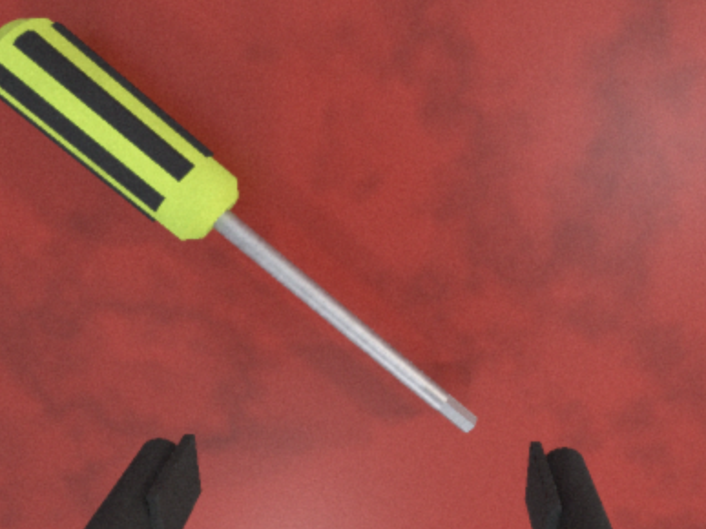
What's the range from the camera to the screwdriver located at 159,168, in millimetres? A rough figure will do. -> about 124mm
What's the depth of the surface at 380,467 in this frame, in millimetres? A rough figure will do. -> about 162mm
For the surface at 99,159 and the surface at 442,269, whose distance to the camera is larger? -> the surface at 442,269
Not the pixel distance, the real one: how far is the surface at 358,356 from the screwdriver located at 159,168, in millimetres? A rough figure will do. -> about 66mm
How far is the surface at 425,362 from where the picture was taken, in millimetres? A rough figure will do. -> about 152mm
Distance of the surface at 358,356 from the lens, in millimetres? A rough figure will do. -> about 153mm
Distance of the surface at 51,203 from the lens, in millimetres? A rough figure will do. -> about 147mm
